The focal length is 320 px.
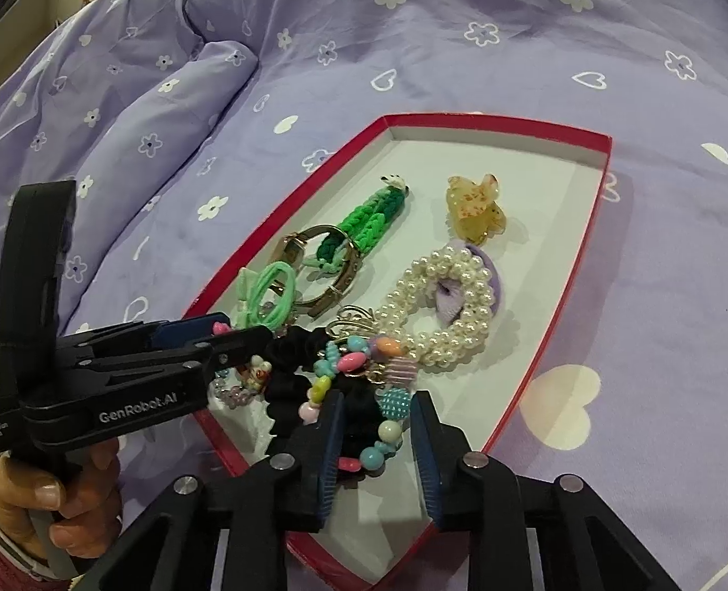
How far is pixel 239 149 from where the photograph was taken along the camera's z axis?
408 mm

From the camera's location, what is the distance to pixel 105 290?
1.173 ft

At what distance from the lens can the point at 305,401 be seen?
0.472ft

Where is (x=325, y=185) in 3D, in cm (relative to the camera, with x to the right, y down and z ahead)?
(-3.3, -9.4, 26.6)

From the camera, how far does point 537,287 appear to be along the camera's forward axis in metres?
0.148

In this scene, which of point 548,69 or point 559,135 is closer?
point 559,135

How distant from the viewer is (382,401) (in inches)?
5.07

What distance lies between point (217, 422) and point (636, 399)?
8.48 inches

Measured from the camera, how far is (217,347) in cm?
14.9

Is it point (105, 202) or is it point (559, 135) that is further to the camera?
point (105, 202)

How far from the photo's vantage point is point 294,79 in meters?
0.438

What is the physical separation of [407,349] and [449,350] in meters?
0.019

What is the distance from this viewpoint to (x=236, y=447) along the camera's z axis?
15.8 cm

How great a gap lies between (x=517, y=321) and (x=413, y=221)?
0.102 m

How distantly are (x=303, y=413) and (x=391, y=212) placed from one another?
0.470 ft

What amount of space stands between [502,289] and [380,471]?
10.6 centimetres

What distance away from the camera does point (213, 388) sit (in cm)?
18.9

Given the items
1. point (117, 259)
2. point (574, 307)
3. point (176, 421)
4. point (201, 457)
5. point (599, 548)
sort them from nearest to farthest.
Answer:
point (599, 548) < point (574, 307) < point (201, 457) < point (176, 421) < point (117, 259)

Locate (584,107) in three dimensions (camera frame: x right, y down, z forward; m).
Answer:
(0.188, -0.169, 0.198)

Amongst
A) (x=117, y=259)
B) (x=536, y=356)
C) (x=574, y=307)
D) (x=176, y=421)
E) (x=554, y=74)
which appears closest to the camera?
(x=536, y=356)

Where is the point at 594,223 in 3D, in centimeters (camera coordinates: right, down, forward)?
(13.5, -4.5, 15.4)

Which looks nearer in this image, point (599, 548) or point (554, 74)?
point (599, 548)

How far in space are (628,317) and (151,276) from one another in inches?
16.40
